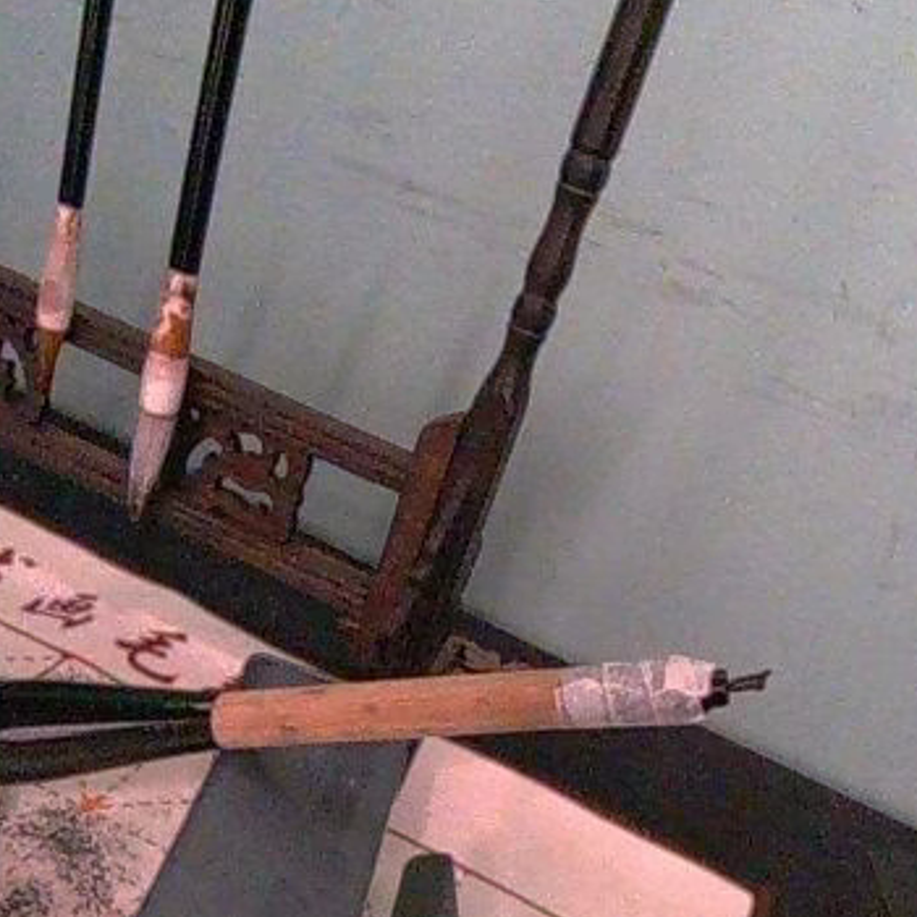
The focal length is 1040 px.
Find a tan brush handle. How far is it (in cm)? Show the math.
Location: (658, 690)
Edges: (213, 726), (714, 687)
Span in the image = sqrt((714 - 213)^2 + (726 - 687)^2) = 503 px
Real span ≈ 11.3 cm
Depth = focal length * real span / span in the image = 1040 * 11.3 / 503 = 23.4 cm
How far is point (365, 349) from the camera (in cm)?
43.7
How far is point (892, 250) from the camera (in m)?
0.37
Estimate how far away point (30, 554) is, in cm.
37.9
